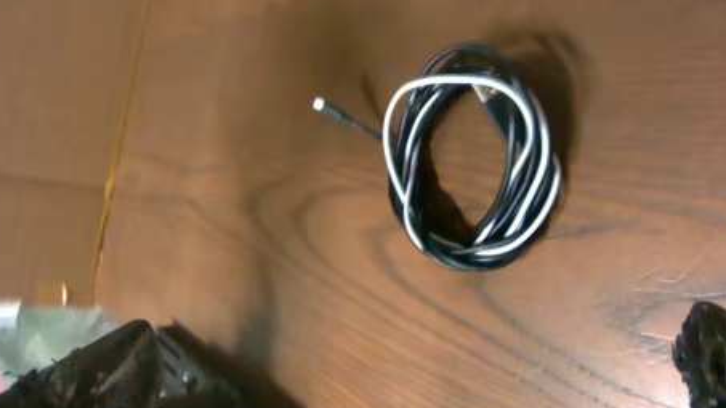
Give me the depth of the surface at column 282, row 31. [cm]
53.2 centimeters from the camera.
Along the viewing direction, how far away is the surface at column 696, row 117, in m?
Roughly 0.230 meters from the viewpoint.
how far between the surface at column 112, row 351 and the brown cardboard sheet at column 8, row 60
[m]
About 0.908 meters.
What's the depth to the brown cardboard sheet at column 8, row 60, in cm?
It's roughly 81.0 centimeters from the lens.
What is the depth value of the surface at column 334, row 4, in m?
Somewhere near 0.468 meters.
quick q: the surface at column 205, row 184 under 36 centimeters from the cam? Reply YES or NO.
NO.
